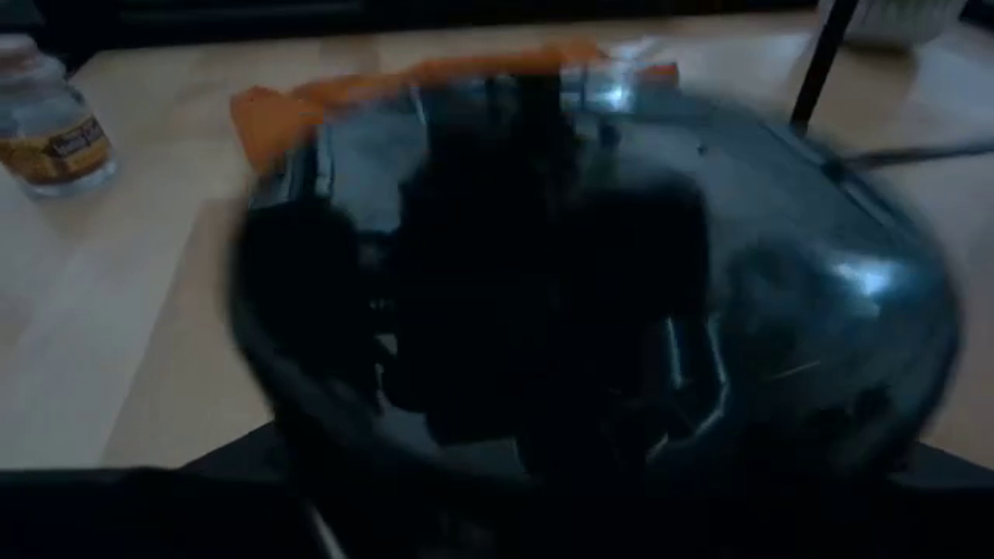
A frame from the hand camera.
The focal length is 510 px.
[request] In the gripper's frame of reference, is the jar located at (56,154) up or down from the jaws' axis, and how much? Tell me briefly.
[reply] Go 3.1 centimeters up.
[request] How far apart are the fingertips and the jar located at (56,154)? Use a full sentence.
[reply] The Euclidean distance from the gripper fingertips to the jar located at (56,154) is 24.9 centimeters.
